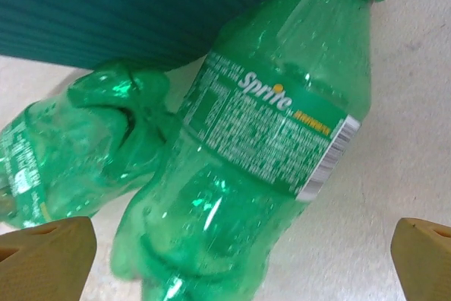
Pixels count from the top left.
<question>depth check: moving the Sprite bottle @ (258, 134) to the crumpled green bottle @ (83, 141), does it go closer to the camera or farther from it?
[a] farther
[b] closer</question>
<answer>a</answer>
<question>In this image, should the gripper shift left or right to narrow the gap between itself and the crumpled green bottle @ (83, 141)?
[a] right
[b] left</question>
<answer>b</answer>
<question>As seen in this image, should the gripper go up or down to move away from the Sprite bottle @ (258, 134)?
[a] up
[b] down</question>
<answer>b</answer>
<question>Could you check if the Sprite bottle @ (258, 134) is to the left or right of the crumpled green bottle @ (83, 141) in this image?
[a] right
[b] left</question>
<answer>a</answer>
